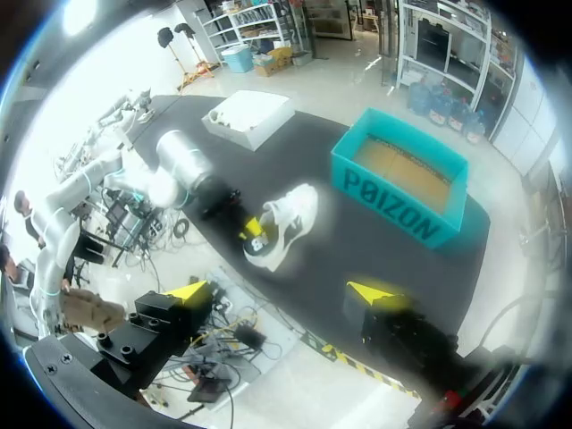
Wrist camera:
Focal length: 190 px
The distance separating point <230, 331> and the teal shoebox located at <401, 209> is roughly 1189 mm.
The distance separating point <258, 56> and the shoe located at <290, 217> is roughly 3289 mm.
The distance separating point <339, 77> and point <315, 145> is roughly 2484 mm.
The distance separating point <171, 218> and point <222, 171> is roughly 1354 mm.
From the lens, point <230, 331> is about 1054 mm away.
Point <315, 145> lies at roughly 694 mm from the camera.
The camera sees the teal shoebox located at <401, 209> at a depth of 426 mm.
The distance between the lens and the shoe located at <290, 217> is 497 mm.
